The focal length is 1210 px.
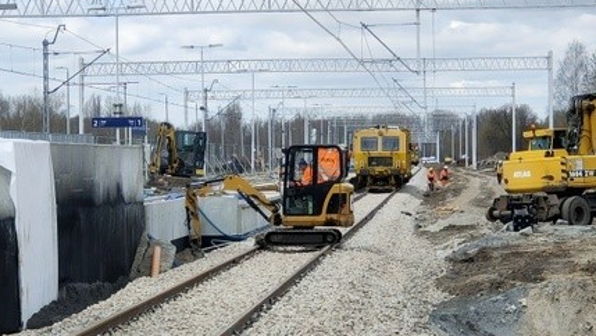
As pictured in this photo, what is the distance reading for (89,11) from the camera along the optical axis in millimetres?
41882

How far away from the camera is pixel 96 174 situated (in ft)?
76.0

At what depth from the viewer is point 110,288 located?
22729 millimetres

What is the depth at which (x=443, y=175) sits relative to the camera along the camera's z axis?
65837 mm

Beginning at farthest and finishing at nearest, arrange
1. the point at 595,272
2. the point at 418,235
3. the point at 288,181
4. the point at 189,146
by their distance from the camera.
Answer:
the point at 189,146, the point at 418,235, the point at 288,181, the point at 595,272

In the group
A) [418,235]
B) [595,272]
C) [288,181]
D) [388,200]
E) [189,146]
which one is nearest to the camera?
[595,272]

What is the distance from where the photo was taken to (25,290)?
60.7 feet

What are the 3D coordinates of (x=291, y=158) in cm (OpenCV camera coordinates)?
(-16, -20, 2702)

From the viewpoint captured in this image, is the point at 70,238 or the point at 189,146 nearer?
the point at 70,238

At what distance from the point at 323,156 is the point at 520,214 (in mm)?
6813

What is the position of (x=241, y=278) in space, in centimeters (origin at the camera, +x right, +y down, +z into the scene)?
(-97, 189, 2052)

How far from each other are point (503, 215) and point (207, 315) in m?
17.4

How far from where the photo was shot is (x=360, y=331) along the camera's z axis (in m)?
14.8

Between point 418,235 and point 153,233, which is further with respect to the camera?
point 418,235

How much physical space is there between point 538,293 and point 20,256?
25.7ft

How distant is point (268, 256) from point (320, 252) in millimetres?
1077

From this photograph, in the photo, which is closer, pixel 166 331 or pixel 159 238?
pixel 166 331

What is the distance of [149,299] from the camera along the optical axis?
16820mm

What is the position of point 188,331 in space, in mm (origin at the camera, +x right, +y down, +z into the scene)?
(-1315, 1955, 14346)

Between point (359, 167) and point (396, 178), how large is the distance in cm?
222

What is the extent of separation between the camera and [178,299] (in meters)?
17.7

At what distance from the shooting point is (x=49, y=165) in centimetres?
1982

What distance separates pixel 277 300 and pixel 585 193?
53.4 feet
